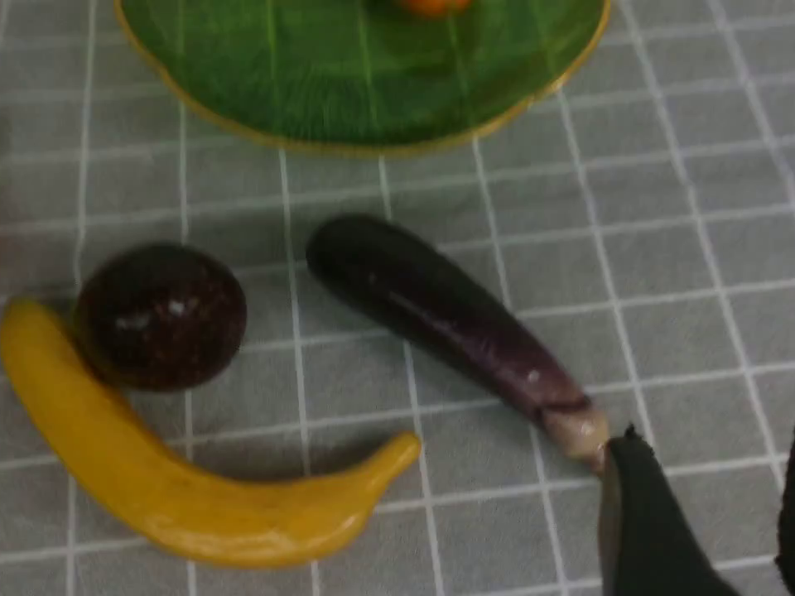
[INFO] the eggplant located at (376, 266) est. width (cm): 3.3
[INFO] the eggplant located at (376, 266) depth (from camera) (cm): 30.7
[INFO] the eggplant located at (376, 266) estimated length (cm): 14.3
